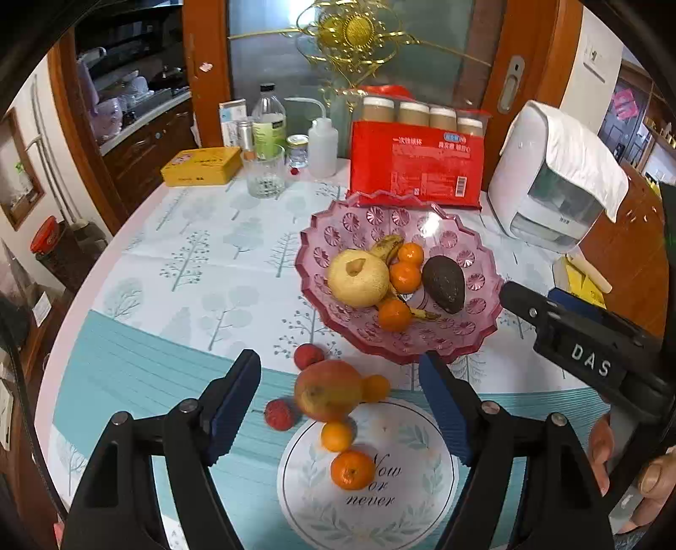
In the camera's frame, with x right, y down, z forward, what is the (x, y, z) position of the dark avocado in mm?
137, -4, 310
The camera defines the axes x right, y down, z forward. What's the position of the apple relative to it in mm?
-8, 93, 222
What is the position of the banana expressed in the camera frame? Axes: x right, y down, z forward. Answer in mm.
72, -52, 363
